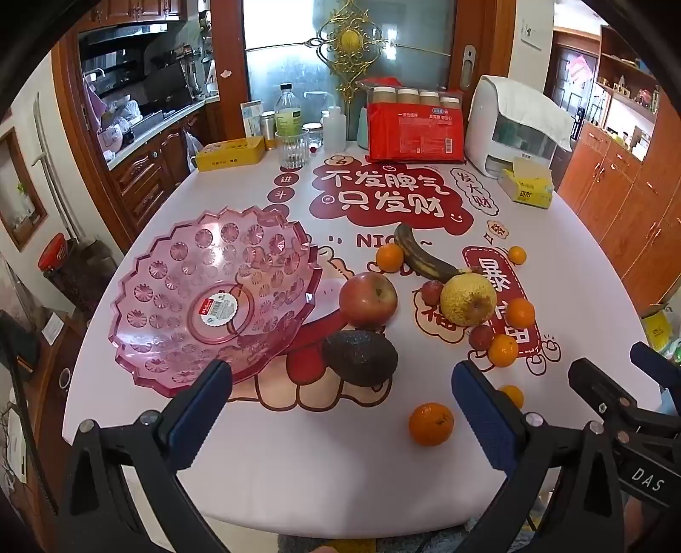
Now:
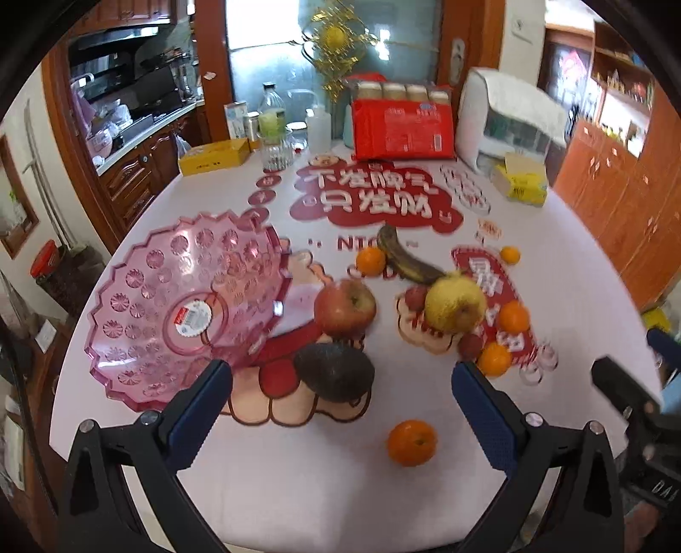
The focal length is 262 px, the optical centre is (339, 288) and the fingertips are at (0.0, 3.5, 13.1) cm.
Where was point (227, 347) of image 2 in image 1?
[254, 336]
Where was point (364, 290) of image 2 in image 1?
[387, 283]
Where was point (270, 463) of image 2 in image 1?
[297, 446]
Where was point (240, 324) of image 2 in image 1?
[267, 314]
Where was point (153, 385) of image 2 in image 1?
[182, 372]
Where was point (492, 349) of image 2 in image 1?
[501, 340]
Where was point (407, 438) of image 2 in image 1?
[426, 419]
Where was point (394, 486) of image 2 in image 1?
[414, 465]
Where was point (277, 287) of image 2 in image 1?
[307, 279]
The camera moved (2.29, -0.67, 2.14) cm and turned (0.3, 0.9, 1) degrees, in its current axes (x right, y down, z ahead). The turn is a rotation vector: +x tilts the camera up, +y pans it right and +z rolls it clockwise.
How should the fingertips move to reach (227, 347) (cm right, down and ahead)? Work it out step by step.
Same point in image 1: (254, 336)
Lens distortion: too large to triangulate
Depth by eye ≈ 26.7 cm
Right of the camera ≈ -12.4 cm
Down from the camera ≈ 6.5 cm
From the fingertips = (right, down, depth) - fingertips = (-12.4, 6.5, 26.7) - (0.0, 3.5, 13.1) = (-12.4, 3.0, 13.6) cm
Is that point where the fingertips would close? no
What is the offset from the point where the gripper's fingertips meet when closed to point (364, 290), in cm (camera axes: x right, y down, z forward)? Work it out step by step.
Same point in image 1: (387, 283)
Lens distortion: small
Without the rotation = (387, 283) rotated by (-0.3, -0.9, -1) degrees = (383, 284)
Shift in x = 383 - 364 = 19 px
Pixels from centre = 383 - 339 = 44 px
Depth = (focal length × move right - pixels from centre × move ahead) / shift = (262 × 2.29 - 44 × 2.14) / 19 = (599.98 - 94.16) / 19 = 505.82 / 19 = 26.6 cm
Right of the camera = (x - centre x) × depth / focal length = (364 - 339) × 26.6 / 262 = 2.5 cm
Down from the camera = (y - centre y) × depth / focal length = (290 - 288) × 26.6 / 262 = 0.2 cm
From the fingertips = (right, down, depth) - fingertips = (2.5, 0.2, 26.6) - (0.0, 3.5, 13.1) = (2.5, -3.3, 13.5) cm
Is that point where the fingertips would close? no
